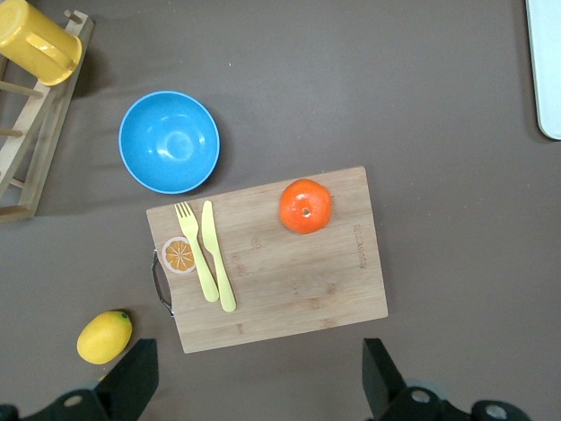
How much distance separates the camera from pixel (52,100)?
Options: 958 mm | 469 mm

469 mm

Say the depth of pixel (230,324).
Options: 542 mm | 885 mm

542 mm

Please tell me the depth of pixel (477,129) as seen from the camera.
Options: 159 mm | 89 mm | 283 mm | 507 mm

507 mm

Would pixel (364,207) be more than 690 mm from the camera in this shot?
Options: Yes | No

No

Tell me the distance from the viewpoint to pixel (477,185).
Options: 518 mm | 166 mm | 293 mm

518 mm

